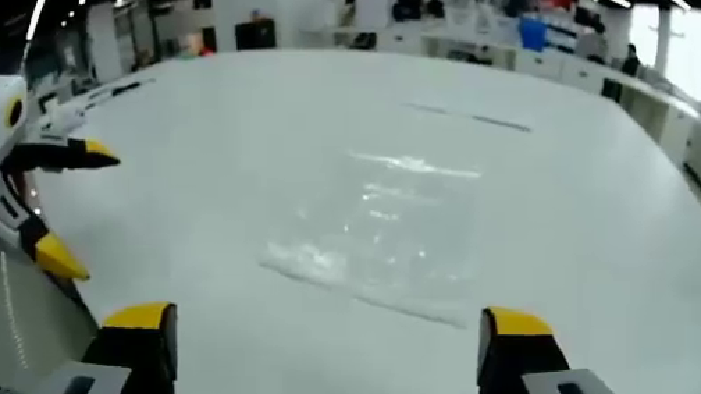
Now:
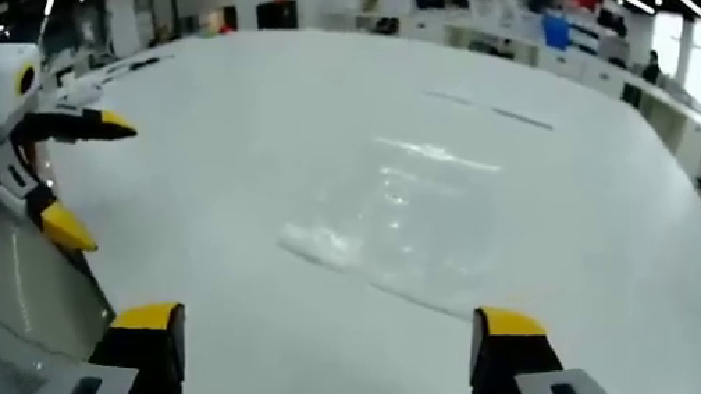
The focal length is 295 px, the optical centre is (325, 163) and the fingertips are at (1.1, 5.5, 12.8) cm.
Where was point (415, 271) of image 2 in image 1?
[400, 282]
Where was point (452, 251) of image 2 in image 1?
[435, 259]
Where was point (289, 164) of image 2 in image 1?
[270, 185]
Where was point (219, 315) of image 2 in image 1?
[205, 334]
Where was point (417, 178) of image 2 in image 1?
[398, 191]
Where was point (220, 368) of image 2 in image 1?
[209, 384]
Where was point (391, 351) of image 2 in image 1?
[379, 361]
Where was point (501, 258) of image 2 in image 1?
[486, 262]
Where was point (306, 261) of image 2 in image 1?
[289, 278]
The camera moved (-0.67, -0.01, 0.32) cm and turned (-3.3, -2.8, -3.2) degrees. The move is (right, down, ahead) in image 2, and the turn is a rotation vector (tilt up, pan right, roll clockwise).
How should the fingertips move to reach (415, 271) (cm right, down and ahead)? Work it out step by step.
Same point in image 1: (400, 282)
Lens distortion: small
Without the rotation = (400, 282) rotated by (3.3, 2.8, 3.2) degrees = (407, 268)
Parallax in x = 407 - 415 = -8 px, too small to triangulate
Depth by eye: about 20.8 cm
Right of the camera: about 6.9 cm
Down from the camera: about 8.3 cm
Offset = (right, down, depth) - fingertips = (6.9, 8.3, 20.8) - (1.1, 5.5, 12.8) = (5.8, 2.8, 8.0) cm
Is that point where the fingertips would close? no
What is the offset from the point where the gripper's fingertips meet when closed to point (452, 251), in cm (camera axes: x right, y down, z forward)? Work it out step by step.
Same point in image 1: (435, 259)
Lens distortion: too large to triangulate
Depth by eye: about 22.2 cm
Right of the camera: about 10.6 cm
Down from the camera: about 7.3 cm
Offset = (right, down, depth) - fingertips = (10.6, 7.3, 22.2) - (1.1, 5.5, 12.8) = (9.5, 1.8, 9.4) cm
Is that point where the fingertips would close? no
